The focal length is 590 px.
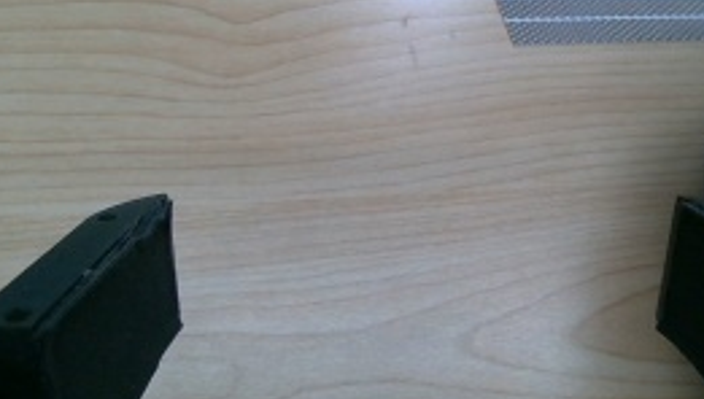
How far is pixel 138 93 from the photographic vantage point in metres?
0.179

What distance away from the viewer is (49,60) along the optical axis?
18.4cm

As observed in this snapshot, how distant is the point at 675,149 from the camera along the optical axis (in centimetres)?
18.1

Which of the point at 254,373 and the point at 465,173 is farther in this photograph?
the point at 465,173

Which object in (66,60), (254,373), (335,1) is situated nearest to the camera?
(254,373)

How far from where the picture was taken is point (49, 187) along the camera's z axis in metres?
0.159

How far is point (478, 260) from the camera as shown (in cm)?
15.5

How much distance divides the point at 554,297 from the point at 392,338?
44 millimetres

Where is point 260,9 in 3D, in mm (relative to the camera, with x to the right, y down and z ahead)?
(-32, -66, 203)

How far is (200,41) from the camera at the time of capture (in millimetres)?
192

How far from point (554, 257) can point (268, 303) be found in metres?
0.077

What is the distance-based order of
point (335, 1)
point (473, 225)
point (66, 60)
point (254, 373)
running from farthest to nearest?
point (335, 1) > point (66, 60) > point (473, 225) > point (254, 373)

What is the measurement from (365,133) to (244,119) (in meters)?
0.037

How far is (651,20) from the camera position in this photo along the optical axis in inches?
8.44

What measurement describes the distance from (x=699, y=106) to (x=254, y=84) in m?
0.147

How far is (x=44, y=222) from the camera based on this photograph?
15.4cm

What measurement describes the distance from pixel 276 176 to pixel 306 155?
0.011 metres

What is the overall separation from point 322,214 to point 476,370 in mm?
57

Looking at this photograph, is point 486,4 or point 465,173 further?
point 486,4

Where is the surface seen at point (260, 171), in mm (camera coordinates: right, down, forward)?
(-26, -8, 167)

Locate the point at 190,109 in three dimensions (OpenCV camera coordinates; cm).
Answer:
(-4.8, -2.7, 17.7)

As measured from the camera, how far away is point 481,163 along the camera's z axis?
17.3 centimetres

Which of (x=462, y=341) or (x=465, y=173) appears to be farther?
(x=465, y=173)
